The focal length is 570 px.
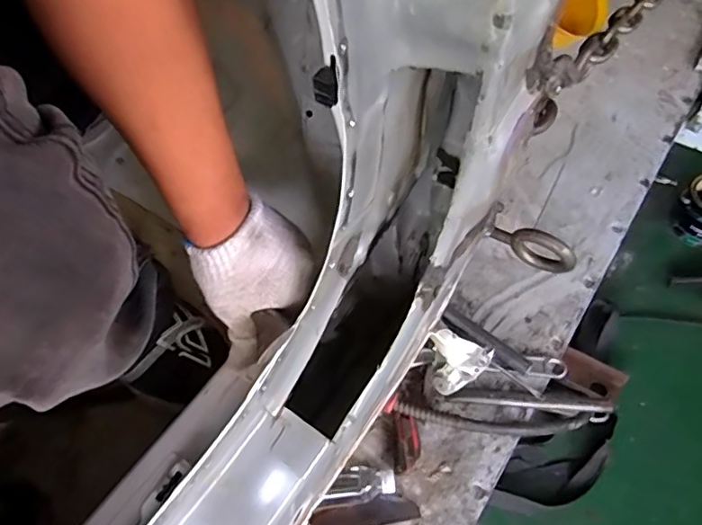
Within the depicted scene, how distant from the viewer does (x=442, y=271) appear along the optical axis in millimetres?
456

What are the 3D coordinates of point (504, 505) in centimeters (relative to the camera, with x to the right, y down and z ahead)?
(35.8, 56.8, 132.9)

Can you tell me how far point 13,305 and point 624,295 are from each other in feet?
5.38

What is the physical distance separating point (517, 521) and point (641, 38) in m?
1.19

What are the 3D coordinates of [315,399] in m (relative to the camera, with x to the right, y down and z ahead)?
(-0.037, 0.145, 0.600)

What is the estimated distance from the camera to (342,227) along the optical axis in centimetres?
41.8

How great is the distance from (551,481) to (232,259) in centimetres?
118.2

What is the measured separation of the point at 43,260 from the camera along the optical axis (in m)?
0.18

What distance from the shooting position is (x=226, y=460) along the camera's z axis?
0.45 m

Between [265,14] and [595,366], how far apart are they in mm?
1189

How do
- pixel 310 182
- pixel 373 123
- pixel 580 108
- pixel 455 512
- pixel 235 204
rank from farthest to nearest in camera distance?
pixel 580 108
pixel 455 512
pixel 310 182
pixel 235 204
pixel 373 123

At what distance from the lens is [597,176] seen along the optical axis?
46.44 inches

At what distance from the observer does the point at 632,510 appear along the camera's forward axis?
52.03 inches

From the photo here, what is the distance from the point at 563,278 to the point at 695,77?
0.69m

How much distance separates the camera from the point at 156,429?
56.0cm

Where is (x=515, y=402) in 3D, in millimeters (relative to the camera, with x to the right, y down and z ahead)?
(264, 225, 916)

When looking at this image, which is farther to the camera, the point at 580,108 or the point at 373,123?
the point at 580,108

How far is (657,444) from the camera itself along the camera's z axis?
4.537 ft

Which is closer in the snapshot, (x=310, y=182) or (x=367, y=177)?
(x=367, y=177)

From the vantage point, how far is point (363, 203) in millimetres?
419

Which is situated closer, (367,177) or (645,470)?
(367,177)

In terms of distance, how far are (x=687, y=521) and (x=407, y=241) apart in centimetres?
112.8

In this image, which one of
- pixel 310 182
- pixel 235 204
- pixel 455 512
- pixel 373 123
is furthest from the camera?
pixel 455 512
